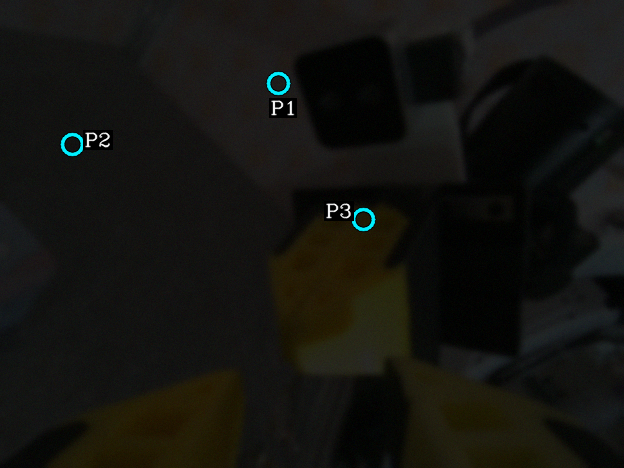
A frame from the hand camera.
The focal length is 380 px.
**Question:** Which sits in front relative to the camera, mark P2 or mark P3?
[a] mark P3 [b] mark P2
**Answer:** a

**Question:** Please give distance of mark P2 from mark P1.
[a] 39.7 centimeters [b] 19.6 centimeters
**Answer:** a

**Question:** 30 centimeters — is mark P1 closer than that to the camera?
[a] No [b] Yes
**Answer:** a

